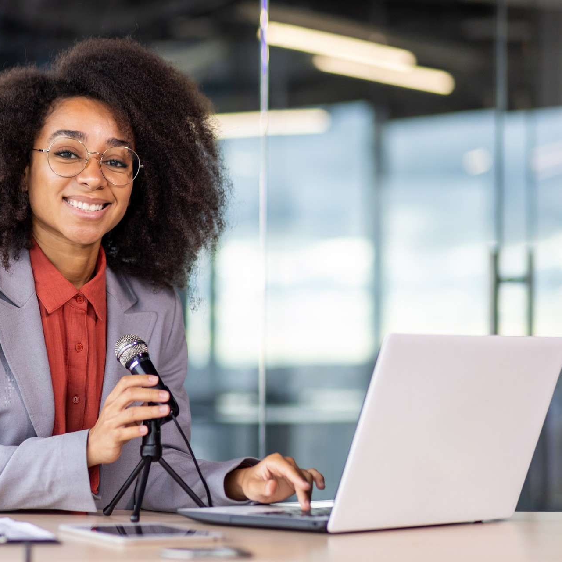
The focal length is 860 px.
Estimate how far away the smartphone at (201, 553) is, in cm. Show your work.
Edges: (161, 554), (250, 553)
Actual span across the line of sight ≈ 10.1 cm
Span in pixels = √((250 - 161)² + (554 - 553)²) = 89 px
Distance from the camera = focal length × actual span / span in pixels = 860 × 10.1 / 89 = 97.6 cm
